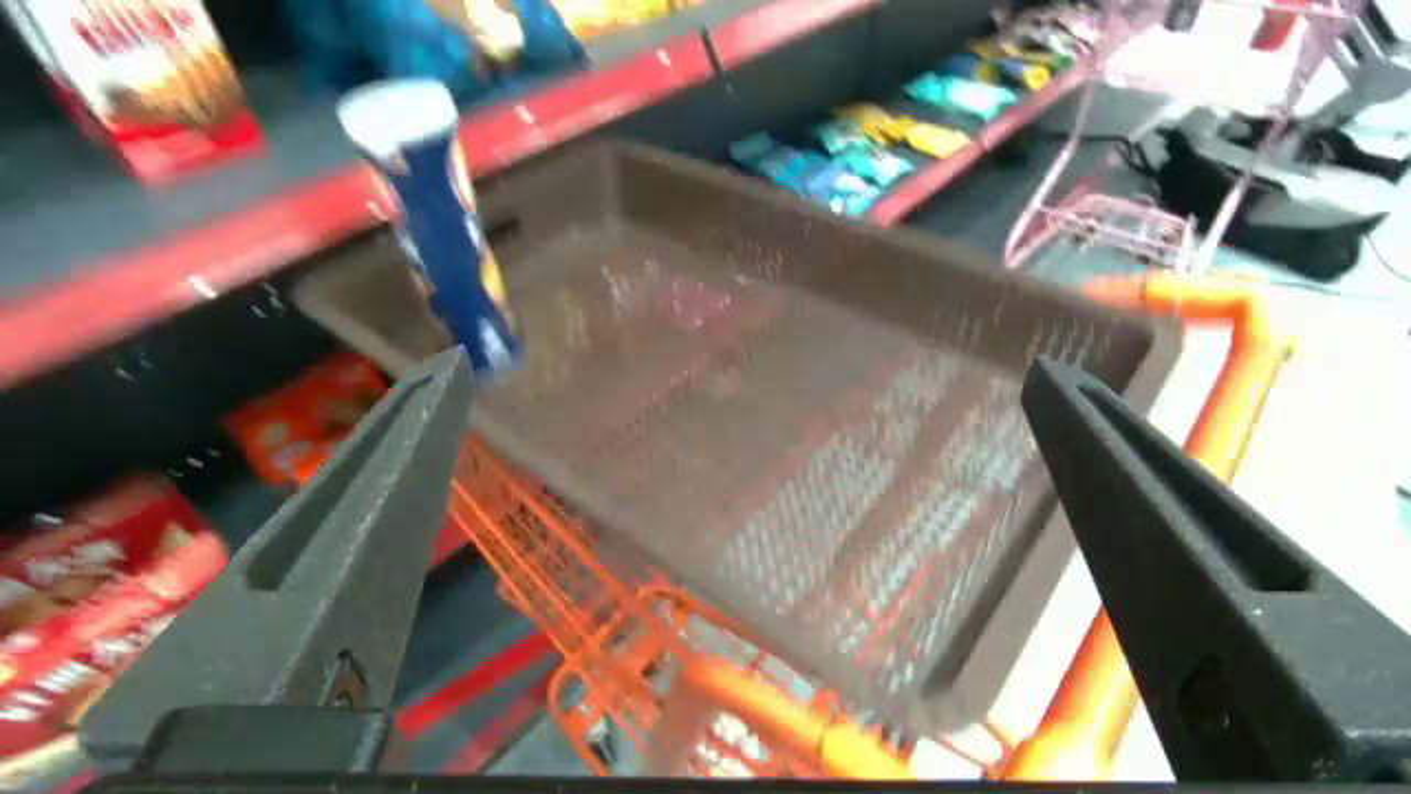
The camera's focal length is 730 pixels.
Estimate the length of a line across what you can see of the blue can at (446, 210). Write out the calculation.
Actual size ≈ 19.4 cm
Endpoints: (382, 82), (517, 352)
Size in pixels = √((517 - 382)² + (352 - 82)²) = 302 px
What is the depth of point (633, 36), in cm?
68.6
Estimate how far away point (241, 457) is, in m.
0.813
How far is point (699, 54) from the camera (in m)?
0.704
